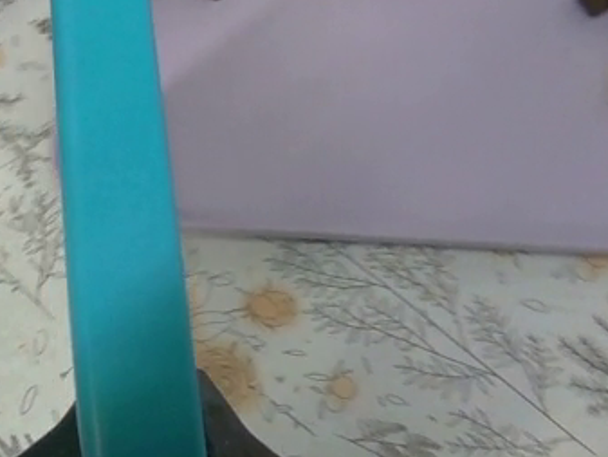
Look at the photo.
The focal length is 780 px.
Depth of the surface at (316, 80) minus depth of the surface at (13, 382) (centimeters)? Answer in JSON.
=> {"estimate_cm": 7.8}
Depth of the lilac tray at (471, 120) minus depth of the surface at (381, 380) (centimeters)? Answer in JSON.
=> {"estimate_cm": 5.4}
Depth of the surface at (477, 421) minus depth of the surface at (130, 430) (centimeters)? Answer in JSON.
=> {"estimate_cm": 25.8}
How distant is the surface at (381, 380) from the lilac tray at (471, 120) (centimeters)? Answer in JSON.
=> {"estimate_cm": 13.3}
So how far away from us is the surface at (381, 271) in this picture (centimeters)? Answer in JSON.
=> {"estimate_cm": 35.2}
